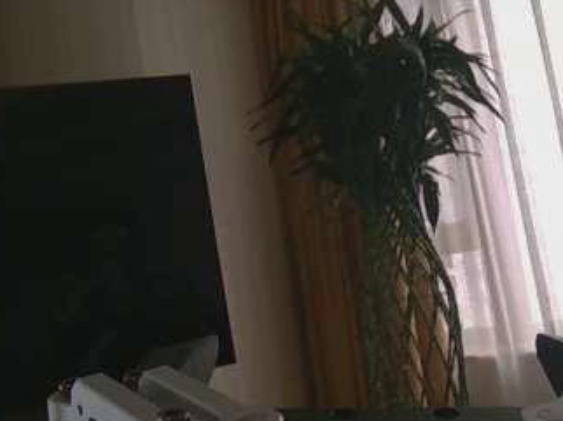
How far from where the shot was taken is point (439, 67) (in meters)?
1.983

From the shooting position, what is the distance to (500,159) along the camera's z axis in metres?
2.511

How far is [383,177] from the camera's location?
1973 millimetres

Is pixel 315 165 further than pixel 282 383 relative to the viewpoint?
No

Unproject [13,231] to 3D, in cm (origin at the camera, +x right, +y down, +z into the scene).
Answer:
(-76.0, 5.8, 203.4)

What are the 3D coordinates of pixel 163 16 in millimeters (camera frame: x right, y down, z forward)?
(-411, -684, 2445)

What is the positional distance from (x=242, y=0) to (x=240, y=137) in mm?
596

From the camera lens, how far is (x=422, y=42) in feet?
6.352

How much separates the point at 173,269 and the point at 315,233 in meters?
0.803

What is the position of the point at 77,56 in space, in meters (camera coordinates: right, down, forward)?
(-0.713, -0.544, 2.480)

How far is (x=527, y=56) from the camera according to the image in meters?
2.432

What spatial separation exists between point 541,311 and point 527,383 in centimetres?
29.2

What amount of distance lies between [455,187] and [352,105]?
36.45 inches

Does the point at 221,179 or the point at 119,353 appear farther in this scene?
the point at 221,179

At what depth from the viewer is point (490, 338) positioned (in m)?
2.593

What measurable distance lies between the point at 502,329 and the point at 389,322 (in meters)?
0.714

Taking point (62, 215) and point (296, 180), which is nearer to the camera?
point (62, 215)

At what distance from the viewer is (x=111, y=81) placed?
212.4 centimetres

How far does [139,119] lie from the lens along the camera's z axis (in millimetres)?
2127

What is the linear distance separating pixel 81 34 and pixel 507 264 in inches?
69.19

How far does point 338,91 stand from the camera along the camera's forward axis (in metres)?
1.891
